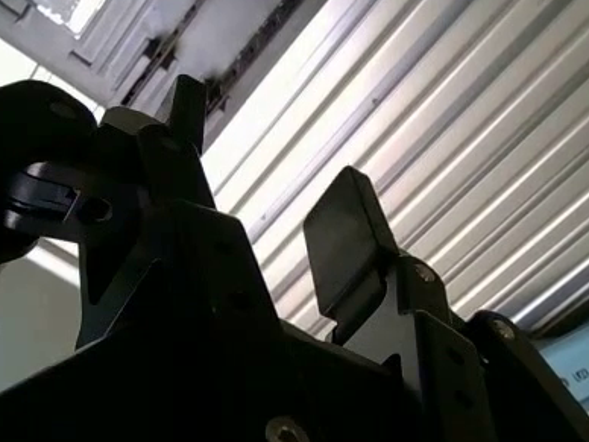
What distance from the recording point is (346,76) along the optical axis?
32.6 centimetres

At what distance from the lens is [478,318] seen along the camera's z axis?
122 millimetres

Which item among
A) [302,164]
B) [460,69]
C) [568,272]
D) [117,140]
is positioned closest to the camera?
[117,140]

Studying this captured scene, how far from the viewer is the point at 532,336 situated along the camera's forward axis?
43.4 cm

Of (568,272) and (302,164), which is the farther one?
(568,272)

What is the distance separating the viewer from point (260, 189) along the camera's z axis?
363 mm

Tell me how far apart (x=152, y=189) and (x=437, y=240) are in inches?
12.16

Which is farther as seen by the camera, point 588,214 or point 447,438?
point 588,214

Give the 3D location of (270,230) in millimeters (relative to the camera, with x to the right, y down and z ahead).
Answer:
(-15, 5, 379)

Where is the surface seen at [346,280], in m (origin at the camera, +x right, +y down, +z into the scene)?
(0.011, 0.013, 0.133)

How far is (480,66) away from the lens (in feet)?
1.072

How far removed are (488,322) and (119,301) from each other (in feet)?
0.230

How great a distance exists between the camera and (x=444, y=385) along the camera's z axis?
0.087 meters

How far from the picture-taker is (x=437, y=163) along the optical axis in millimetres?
358

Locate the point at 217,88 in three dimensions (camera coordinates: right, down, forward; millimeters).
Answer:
(-41, -71, 317)

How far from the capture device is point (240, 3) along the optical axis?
0.295 meters

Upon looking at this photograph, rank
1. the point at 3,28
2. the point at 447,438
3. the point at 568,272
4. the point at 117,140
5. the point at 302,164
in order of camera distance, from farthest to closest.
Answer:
the point at 568,272 → the point at 302,164 → the point at 3,28 → the point at 117,140 → the point at 447,438

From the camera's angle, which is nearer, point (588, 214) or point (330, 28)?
point (330, 28)

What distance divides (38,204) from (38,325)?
350 millimetres

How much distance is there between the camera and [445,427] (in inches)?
3.08

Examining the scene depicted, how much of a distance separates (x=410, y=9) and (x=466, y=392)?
260 millimetres

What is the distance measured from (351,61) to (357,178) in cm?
18.8

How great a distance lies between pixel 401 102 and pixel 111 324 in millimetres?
273
